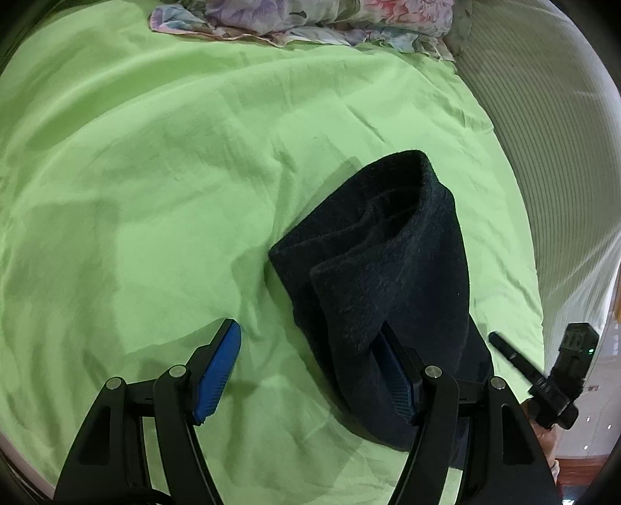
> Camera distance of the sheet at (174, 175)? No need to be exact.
Around 10 cm.
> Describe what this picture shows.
A gripper with two black jaws and blue pads is at a dark piece of folded cloth on a light green sheet, with floral fabric at the top and another handheld black device at the right.
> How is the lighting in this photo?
The scene is evenly and fairly brightly lit, with soft shadows on the sheet.
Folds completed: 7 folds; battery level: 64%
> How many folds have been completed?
7 folds
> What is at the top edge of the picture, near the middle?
Folded floral fabric
